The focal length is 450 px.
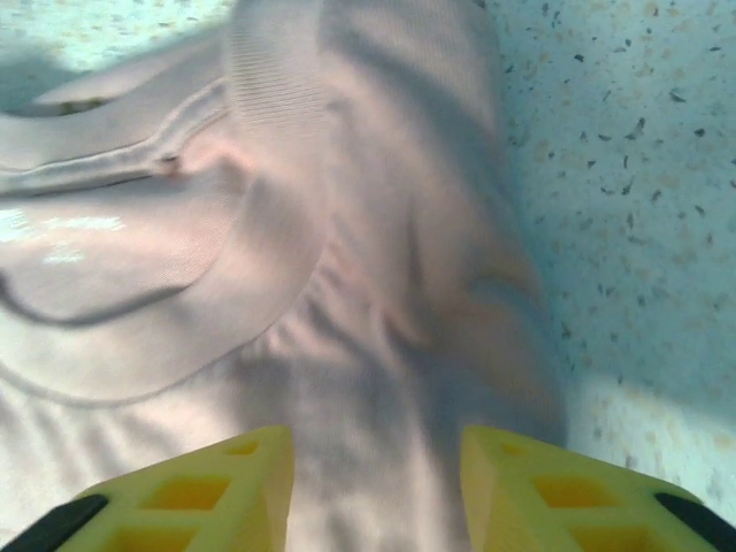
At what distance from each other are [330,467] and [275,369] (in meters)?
0.029

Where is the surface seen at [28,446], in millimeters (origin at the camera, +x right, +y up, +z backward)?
(-105, -51, -137)

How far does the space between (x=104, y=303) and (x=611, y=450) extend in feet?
0.469

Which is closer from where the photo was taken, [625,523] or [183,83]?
[625,523]

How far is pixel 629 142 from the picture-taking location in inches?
4.19

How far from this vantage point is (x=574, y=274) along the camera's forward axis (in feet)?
0.369

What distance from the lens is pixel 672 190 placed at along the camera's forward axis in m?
0.104

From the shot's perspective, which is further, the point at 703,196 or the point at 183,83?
the point at 183,83

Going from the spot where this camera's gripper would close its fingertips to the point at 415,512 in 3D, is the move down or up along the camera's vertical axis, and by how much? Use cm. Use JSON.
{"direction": "down", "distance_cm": 2.0}

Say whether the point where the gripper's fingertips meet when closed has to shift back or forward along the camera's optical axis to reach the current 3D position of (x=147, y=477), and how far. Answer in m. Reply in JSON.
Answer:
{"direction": "back", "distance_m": 0.024}

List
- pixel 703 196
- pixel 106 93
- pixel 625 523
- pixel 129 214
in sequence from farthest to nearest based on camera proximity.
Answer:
pixel 106 93 > pixel 129 214 > pixel 703 196 > pixel 625 523

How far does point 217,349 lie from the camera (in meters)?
0.123

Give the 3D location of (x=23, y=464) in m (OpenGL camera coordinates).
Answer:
(-0.107, -0.057, -0.138)

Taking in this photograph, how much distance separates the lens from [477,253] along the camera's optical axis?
0.106 m

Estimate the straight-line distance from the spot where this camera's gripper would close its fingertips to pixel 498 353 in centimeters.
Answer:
3.6

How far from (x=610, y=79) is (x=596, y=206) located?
0.099ft

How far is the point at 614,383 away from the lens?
11.0 centimetres

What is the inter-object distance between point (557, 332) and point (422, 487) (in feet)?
0.167

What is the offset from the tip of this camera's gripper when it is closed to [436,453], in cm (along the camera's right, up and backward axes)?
(1.4, -0.6, -1.3)

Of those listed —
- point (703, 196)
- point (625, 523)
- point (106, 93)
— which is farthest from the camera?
point (106, 93)

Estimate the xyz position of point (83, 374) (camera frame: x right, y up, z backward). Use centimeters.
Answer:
(-8.4, -2.7, -13.0)

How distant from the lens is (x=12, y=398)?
138 mm

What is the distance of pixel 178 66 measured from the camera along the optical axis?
0.130 meters

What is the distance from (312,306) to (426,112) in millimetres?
56

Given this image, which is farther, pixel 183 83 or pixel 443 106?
pixel 183 83

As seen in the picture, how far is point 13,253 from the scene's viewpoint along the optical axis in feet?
0.445

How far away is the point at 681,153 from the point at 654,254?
0.078 ft
